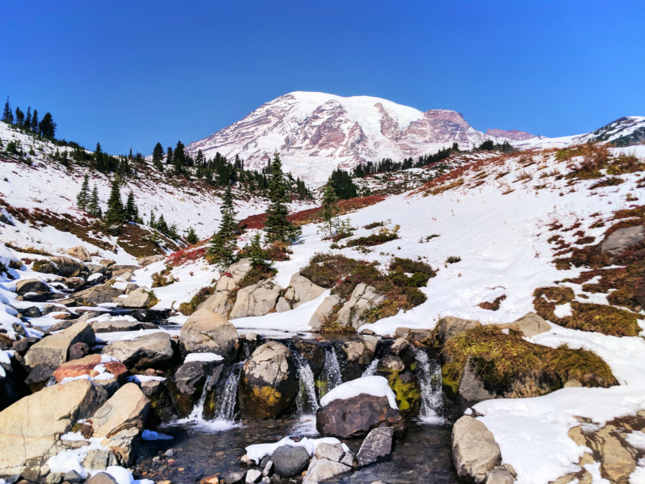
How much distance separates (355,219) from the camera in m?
35.5

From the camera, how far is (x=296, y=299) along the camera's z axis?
19363mm

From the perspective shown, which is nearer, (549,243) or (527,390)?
(527,390)

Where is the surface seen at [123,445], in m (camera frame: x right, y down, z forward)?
(-4.88, 5.00, 7.89)

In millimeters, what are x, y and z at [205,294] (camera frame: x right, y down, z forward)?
(-7987, 3643, 22161)

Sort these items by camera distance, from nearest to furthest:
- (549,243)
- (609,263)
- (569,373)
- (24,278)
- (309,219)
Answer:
(569,373), (609,263), (549,243), (24,278), (309,219)

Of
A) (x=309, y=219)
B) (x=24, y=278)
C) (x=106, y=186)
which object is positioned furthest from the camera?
(x=106, y=186)

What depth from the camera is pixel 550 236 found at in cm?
1546

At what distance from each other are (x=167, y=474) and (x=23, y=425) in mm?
3661

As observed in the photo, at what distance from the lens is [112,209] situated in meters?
51.8

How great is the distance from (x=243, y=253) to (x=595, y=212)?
2094 cm

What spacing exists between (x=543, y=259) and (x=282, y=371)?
484 inches

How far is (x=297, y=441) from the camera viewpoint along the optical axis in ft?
28.7

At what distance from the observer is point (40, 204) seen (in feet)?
162

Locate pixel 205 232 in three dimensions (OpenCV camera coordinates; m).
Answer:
(-23.72, -1.77, 65.60)

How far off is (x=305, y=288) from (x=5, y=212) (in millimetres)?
43543

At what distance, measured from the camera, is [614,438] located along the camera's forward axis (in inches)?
252

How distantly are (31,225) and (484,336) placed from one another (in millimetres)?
51494

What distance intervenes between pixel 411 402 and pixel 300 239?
71.9 ft

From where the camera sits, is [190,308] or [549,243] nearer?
[549,243]

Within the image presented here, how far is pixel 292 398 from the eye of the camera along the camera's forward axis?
1098cm

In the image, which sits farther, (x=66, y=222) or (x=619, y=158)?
(x=66, y=222)

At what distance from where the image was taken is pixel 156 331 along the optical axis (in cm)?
1550
